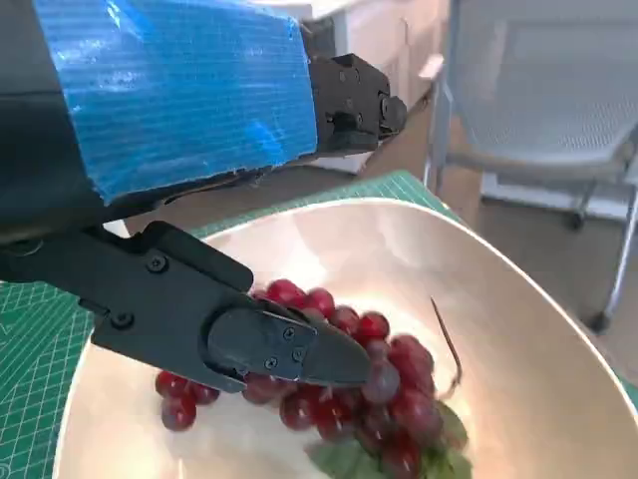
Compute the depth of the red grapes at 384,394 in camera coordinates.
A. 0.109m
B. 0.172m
B. 0.172m
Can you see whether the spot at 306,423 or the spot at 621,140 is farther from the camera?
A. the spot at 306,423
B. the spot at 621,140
B. the spot at 621,140
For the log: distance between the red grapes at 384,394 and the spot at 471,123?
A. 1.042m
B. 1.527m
A. 1.042m
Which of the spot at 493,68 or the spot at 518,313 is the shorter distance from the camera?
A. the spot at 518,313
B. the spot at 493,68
A. the spot at 518,313
